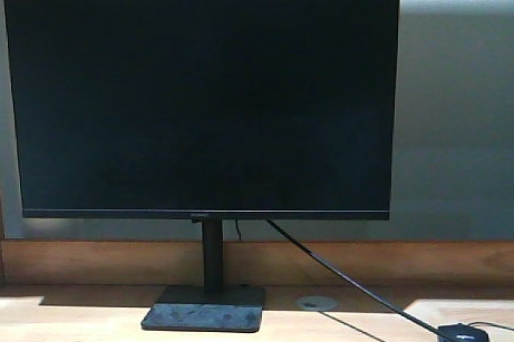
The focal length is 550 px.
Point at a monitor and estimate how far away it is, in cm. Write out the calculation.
Location: (201, 111)
Edge pixels: (18, 166), (390, 166)
Span in pixels = 390 - 18 = 372 px
Physical span ≈ 52.3 cm
Depth = focal length * physical span / span in pixels = 550 * 52.3 / 372 = 77.3 cm
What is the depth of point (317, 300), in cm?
88.5
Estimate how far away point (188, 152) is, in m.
0.784
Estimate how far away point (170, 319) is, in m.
0.817
